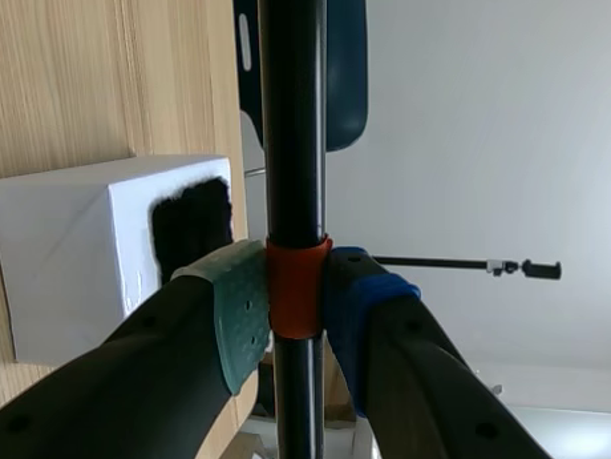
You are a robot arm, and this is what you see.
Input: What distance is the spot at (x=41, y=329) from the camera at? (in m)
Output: 0.307
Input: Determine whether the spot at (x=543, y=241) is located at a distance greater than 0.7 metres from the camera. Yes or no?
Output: Yes.
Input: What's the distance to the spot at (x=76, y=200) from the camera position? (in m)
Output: 0.283
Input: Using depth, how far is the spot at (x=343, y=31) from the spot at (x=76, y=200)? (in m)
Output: 0.827
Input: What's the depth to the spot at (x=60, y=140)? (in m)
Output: 0.358
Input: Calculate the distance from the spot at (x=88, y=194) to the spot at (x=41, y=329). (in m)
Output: 0.089
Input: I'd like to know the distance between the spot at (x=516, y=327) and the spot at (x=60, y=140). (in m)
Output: 1.825
